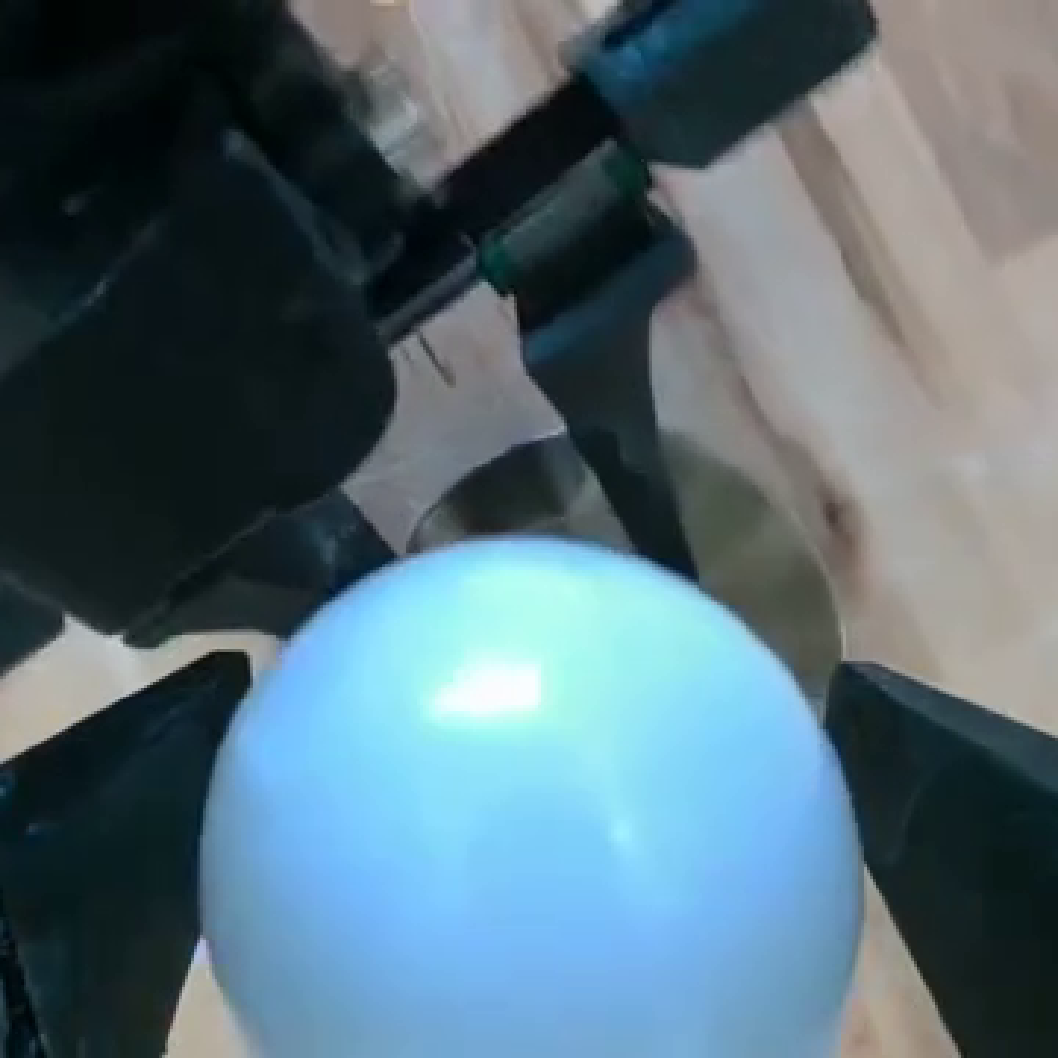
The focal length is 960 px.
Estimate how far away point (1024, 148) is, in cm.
20.0
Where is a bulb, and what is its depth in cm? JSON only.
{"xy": [530, 856], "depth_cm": 7.9}
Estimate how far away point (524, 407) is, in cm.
22.7
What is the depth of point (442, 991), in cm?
7.8
